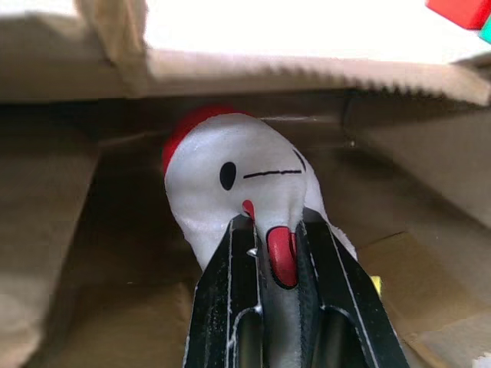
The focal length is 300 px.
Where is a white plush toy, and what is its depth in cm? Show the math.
Position in the image: (231, 166)
Edge pixels: (183, 232), (310, 166)
Size in pixels = sqrt((310 - 183)^2 + (232 - 166)^2) = 143 px
Physical size: about 5.3 cm
Depth = focal length * physical size / size in pixels = 300 * 5.3 / 143 = 11.1 cm
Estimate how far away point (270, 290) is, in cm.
7.8
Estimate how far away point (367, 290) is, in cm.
6.6
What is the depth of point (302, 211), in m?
0.09
